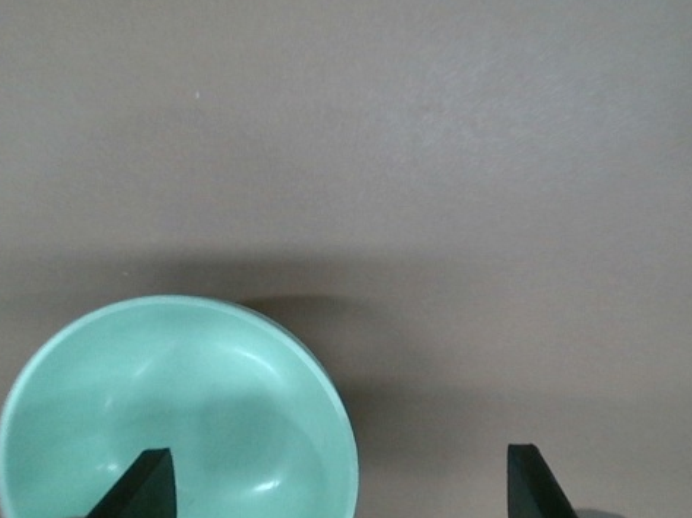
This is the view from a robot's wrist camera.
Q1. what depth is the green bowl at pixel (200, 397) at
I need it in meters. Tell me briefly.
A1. 0.246 meters or so.

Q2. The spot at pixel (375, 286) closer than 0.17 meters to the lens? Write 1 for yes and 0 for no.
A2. 0

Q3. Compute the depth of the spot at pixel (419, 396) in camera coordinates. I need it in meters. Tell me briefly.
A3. Somewhere near 0.250 meters.

